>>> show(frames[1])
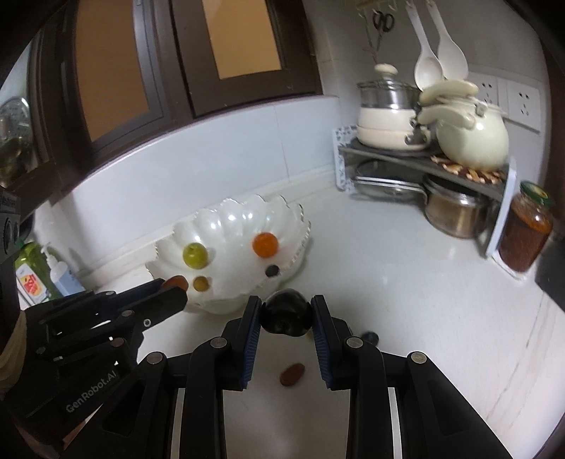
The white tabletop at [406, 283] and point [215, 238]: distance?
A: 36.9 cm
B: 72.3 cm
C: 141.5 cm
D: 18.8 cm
A
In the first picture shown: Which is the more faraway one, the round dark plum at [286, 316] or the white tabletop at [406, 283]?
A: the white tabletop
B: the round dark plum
A
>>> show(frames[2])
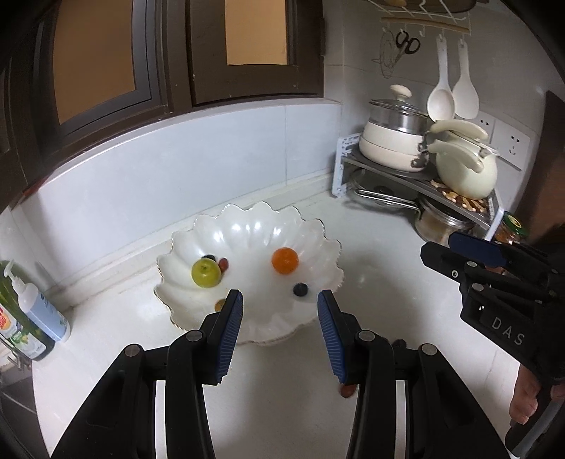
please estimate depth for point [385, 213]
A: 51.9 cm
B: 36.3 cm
A
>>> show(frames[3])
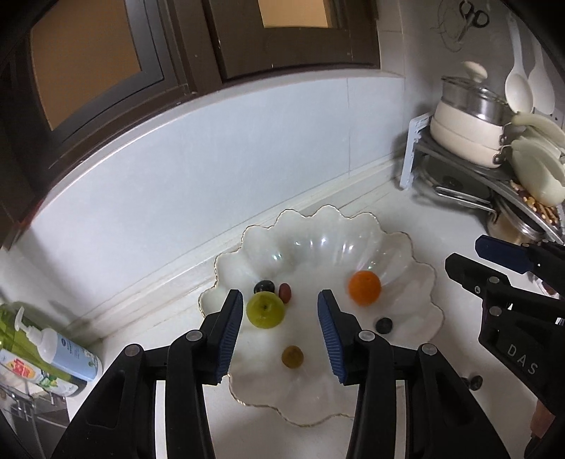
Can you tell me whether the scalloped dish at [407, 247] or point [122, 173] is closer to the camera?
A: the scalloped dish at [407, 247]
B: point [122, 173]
B
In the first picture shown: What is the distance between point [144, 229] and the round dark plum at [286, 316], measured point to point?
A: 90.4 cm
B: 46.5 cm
B
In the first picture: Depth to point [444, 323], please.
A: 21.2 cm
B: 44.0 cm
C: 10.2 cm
A
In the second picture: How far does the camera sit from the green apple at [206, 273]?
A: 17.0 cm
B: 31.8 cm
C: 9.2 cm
B
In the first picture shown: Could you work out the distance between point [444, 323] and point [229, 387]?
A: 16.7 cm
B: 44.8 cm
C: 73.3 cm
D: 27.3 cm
D
